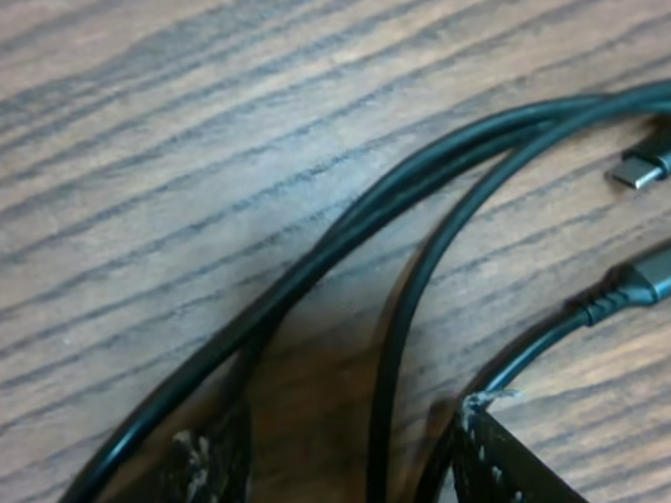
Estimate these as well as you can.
- depth of the surface at (x=57, y=234)
[cm]
- Looks like 10.5 centimeters.
- What's the depth to the surface at (x=664, y=264), in cm?
- It's 10.6 centimeters away.
- depth of the surface at (x=147, y=376)
[cm]
- Its depth is about 10.3 centimeters.
- Length of the straight line joining the surface at (x=147, y=376) and the surface at (x=11, y=267), in cm?
- That's roughly 3.6 centimeters.
- Check: the surface at (x=268, y=297) nearer than 5.8 centimeters to camera? True or false?
- False.
